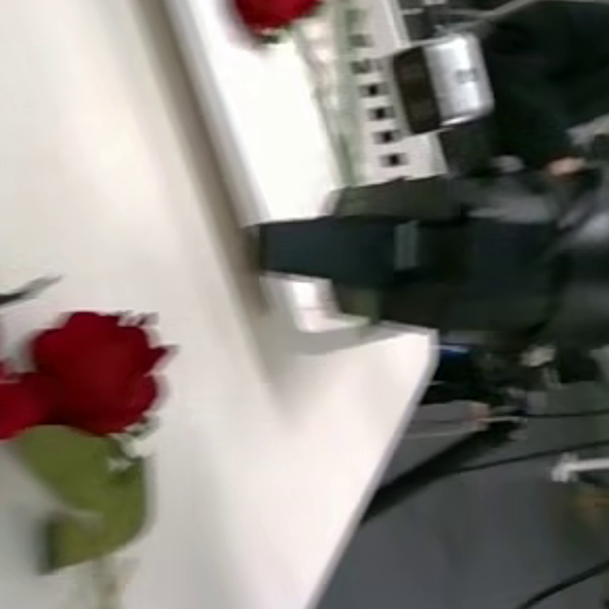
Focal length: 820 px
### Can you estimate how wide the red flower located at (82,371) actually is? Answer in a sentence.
A grasp on the red flower located at (82,371) requires a jaw opening of about 2.7 in.

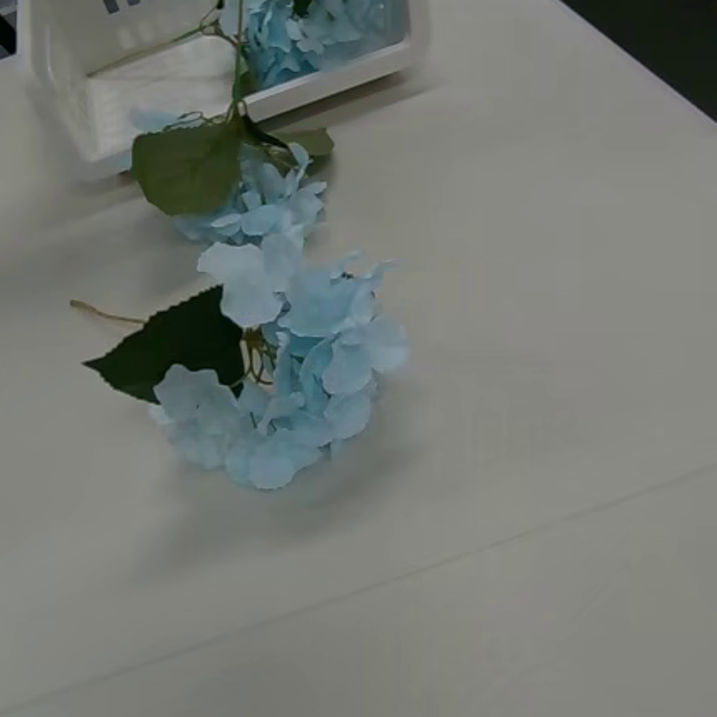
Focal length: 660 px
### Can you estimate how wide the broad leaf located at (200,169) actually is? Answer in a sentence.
A grasp on the broad leaf located at (200,169) requires a jaw opening of about 3.3 in.

